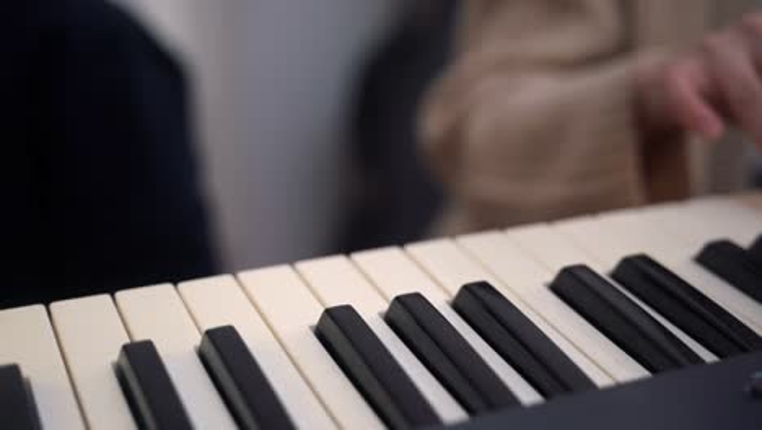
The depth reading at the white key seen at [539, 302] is 70.9 centimeters.
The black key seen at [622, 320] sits 69.0 centimeters from the camera.
